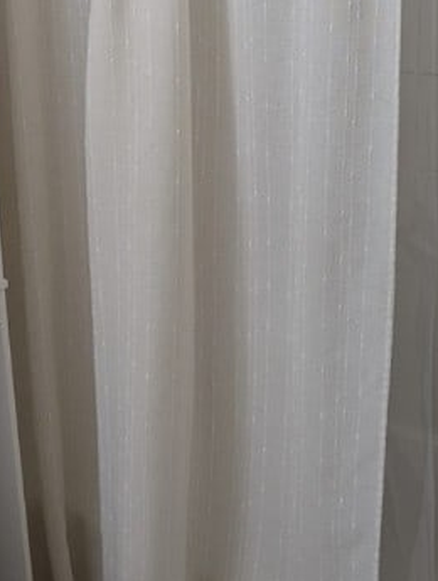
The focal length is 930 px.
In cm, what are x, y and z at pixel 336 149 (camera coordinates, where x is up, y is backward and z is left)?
(19, -126, -16)

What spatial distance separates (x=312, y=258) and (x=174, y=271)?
0.22 meters

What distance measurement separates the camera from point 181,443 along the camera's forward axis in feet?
4.98

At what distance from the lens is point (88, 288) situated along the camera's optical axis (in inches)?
67.0

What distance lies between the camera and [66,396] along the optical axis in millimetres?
1816

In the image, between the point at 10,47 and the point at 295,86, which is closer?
the point at 295,86

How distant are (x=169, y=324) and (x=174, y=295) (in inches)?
1.8

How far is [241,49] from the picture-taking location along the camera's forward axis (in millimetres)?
1311

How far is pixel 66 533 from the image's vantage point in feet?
6.22

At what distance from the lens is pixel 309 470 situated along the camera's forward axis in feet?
4.74

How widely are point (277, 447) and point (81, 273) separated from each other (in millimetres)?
491

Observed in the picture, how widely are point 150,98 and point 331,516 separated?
2.24ft

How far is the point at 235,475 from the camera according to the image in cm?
156

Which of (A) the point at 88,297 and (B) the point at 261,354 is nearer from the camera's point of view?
(B) the point at 261,354

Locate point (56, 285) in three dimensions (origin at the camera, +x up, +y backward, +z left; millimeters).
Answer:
(11, -1738, 305)

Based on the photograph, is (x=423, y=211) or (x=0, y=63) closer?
(x=423, y=211)

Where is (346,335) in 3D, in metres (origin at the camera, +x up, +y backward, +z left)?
(-0.06, -1.34, -0.18)

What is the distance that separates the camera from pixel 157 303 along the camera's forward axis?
142 cm

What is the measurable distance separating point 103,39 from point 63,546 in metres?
1.03

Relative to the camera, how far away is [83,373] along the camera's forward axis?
1.77 metres

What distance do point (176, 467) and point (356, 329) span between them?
0.41 metres
